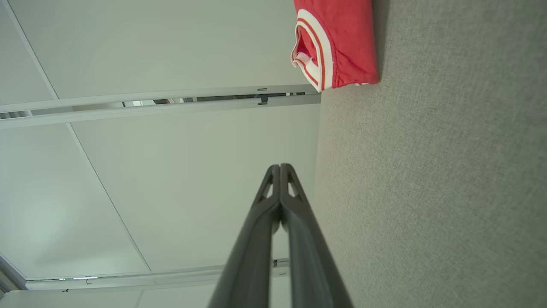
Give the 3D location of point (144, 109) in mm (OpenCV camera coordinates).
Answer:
(-482, -164, 789)

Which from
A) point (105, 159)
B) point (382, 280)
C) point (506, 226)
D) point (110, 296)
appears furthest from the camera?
point (110, 296)

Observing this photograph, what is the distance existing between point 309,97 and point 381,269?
694mm

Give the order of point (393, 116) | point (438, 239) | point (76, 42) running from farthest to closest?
1. point (76, 42)
2. point (393, 116)
3. point (438, 239)

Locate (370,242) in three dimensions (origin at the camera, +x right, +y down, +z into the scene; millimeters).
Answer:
(124, 112, 262)

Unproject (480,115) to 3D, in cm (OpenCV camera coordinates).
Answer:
(13.0, -2.3, 12.5)

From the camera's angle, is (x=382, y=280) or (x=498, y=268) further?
(x=382, y=280)

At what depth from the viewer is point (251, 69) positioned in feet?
2.534

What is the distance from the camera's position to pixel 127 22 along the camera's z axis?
0.668 meters

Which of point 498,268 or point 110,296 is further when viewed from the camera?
point 110,296

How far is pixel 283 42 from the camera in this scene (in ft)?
2.413

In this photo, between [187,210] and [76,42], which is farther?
[187,210]

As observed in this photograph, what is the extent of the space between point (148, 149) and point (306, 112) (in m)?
0.675

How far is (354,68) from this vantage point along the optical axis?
0.221 meters

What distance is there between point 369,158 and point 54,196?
1.346m

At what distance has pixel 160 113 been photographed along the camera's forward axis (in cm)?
81.1

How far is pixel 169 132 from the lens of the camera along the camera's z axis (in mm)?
852

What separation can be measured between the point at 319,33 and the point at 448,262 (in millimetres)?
249

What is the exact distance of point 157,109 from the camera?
0.795 m

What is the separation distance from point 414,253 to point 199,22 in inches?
32.13

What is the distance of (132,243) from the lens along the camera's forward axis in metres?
1.115

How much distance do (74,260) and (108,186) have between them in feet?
2.078

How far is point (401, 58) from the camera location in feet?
0.605
